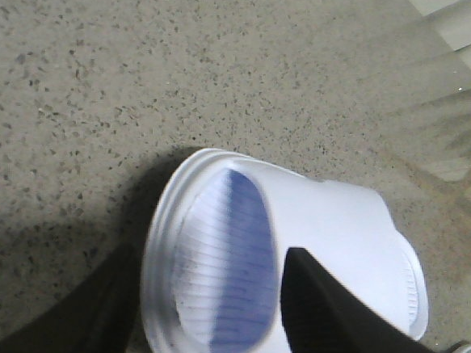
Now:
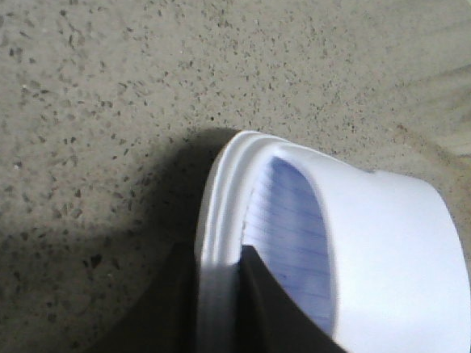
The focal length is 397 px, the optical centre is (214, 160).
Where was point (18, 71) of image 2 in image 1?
[36, 97]
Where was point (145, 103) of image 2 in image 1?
[137, 124]
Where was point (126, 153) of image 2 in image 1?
[120, 164]
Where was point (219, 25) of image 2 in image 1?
[201, 61]
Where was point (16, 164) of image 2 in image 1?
[32, 170]
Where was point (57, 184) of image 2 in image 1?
[64, 188]
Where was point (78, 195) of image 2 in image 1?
[80, 198]
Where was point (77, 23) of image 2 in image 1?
[83, 60]
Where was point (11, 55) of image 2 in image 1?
[31, 85]
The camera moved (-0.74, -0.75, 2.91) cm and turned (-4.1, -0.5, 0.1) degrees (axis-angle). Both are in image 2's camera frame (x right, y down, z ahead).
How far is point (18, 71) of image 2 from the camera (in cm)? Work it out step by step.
Match in image 1: (36, 97)
Lens distortion: small
Without the rotation = (36, 97) rotated by (4.1, 0.5, -0.1) degrees = (38, 68)
Disparity in x = 38 - 18 = 20 px
Pixels from centre = 38 - 214 = -176 px
Depth = (focal length * move right - pixels from centre * move ahead) / disparity = (397 * (-0.74) - (-176) * 2.91) / 20 = (-293.78 - (-512.16)) / 20 = 218.38 / 20 = 10.9 cm
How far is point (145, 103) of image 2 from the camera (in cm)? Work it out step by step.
Match in image 1: (137, 124)
Lens distortion: small
Without the rotation = (137, 124) rotated by (4.1, 0.5, -0.1) degrees = (140, 95)
Disparity in y = 95 - 103 = -8 px, too small to triangulate
Depth: about 14.7 cm
